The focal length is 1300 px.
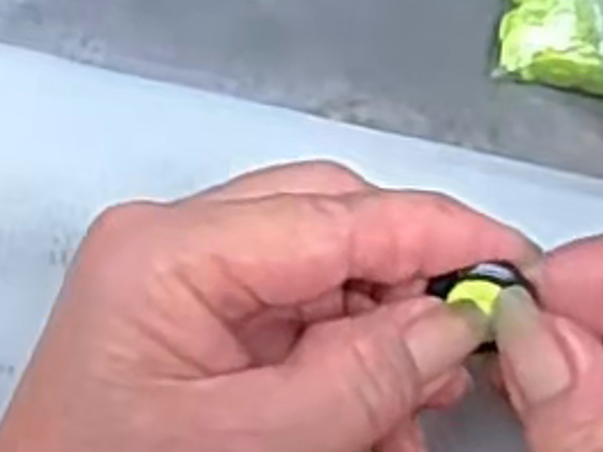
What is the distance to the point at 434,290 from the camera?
254mm

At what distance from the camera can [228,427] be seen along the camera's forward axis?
22.2 cm

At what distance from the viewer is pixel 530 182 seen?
336mm

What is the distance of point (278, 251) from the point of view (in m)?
0.23

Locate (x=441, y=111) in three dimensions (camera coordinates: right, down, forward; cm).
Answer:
(3.6, -3.0, 33.6)

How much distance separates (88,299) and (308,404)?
42 millimetres

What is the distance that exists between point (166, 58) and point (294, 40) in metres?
0.03

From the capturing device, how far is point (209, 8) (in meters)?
0.33

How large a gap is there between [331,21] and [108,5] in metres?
0.06

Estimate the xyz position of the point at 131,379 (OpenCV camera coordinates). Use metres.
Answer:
(-0.029, 0.026, 0.222)

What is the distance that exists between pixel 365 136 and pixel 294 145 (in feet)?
0.06

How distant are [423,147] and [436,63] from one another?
2.3cm

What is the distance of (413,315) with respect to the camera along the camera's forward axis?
0.24 m

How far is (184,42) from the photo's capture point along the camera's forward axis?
0.33m

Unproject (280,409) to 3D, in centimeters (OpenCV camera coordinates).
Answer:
(-0.4, 3.1, 22.5)

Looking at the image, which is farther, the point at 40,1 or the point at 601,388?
the point at 40,1

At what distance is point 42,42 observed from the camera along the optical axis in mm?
324

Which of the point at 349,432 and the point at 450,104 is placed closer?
the point at 349,432

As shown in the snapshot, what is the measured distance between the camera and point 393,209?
0.24 meters

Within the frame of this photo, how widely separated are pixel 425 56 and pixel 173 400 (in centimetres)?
14.8
